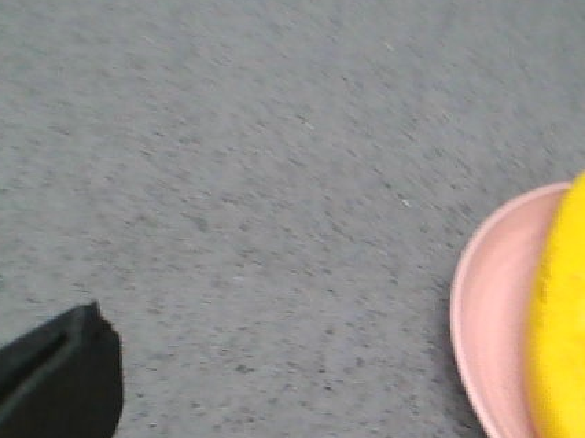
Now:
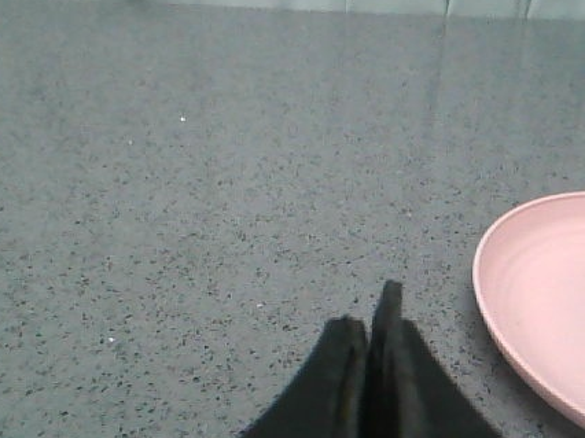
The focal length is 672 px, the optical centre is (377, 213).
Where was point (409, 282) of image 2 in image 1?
[396, 305]
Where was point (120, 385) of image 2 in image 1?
out of view
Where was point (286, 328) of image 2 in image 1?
[240, 370]
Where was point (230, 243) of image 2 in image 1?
[185, 235]
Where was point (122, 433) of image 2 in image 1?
out of view
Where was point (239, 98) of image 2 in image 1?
[220, 11]
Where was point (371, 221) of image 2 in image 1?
[360, 212]
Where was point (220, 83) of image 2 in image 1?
out of view
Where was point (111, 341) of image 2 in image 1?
hidden
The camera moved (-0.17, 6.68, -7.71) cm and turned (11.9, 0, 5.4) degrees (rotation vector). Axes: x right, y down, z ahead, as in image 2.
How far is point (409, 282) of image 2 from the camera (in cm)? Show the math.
Match in image 1: (396, 305)
Lens distortion: small
Without the rotation = (396, 305) rotated by (-11.9, 0, -5.4) degrees = (413, 451)
Disparity in y = 451 − 282 = 169 px
Pixels from centre = 451 − 213 = 238 px
Depth = (focal length × move down − pixels from centre × move ahead) / disparity = (672 × 6.68 − 238 × (-7.71)) / 169 = (4488.96 − (-1834.98)) / 169 = 6323.94 / 169 = 37.4 cm
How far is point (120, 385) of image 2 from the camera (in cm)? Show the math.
Match in image 1: out of view, so can't triangulate
Estimated depth ≈ 29.9 cm
